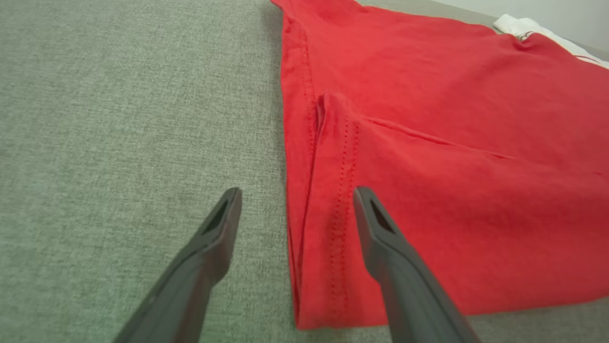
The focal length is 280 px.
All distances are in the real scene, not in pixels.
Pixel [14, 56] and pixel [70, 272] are 0.125m apart.
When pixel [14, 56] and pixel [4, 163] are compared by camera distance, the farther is pixel [14, 56].
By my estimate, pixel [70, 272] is 0.090m from the camera.
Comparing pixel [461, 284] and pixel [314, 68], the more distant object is pixel [314, 68].
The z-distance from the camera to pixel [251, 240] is 0.109m.
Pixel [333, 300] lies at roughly 0.102m from the camera.
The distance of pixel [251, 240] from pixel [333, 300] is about 0.039m.
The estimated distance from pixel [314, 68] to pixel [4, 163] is 0.146m.
